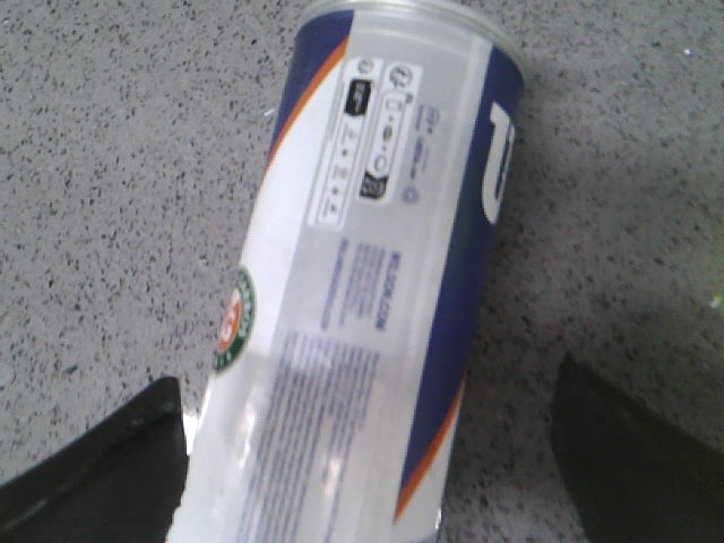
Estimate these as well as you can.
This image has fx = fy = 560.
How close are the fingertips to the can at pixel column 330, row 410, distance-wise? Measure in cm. 2.2
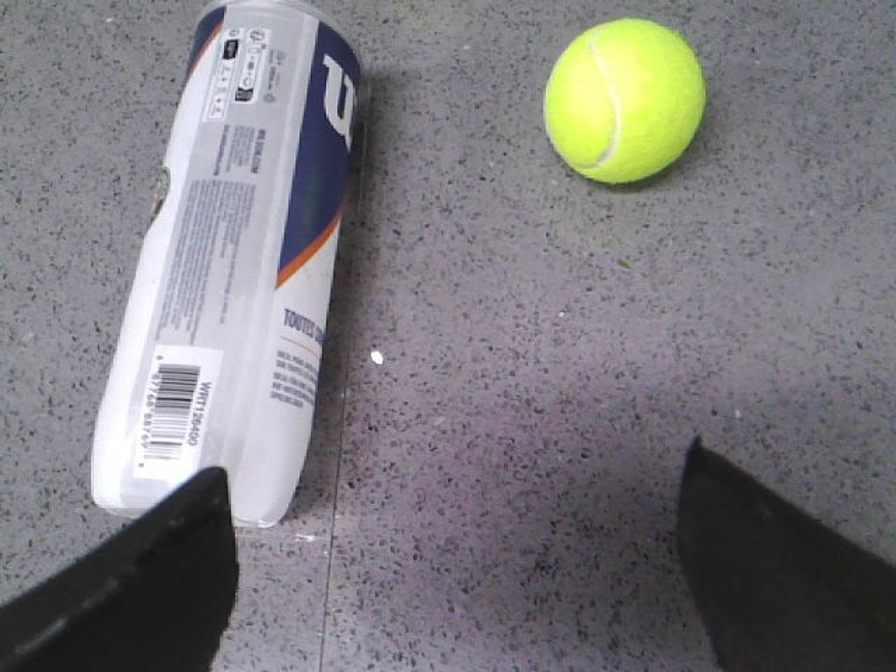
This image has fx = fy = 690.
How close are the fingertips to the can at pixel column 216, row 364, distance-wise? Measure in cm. 14.5
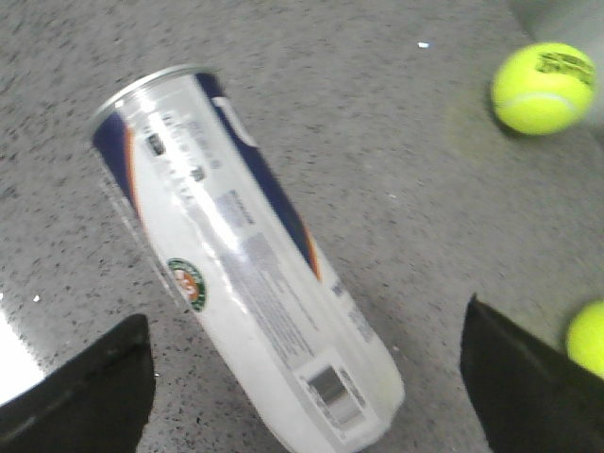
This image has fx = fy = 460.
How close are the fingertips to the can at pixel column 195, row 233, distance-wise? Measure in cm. 10.7
